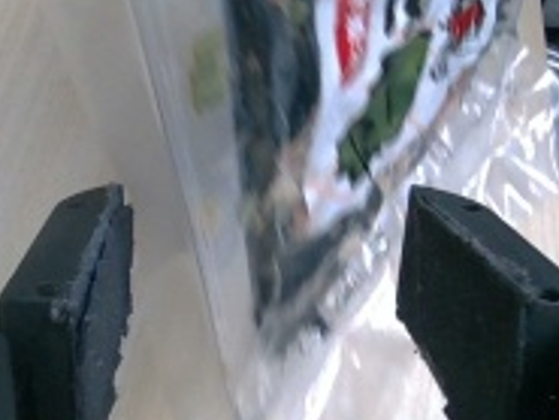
Distance of pixel (67, 95) from the lens? Round it.
Answer: 21 cm.
distance camera pixel (110, 339)
Round it.
Answer: 9 cm.
Is it pixel (530, 164) or pixel (71, 358) that's farther from the camera?
Answer: Pixel (530, 164).
Quick one: pixel (403, 345) or pixel (95, 203), which is farther out from the camera?
Answer: Pixel (403, 345).
Does the gap between the lens and pixel (557, 143) exceed 10 cm?
Answer: Yes.
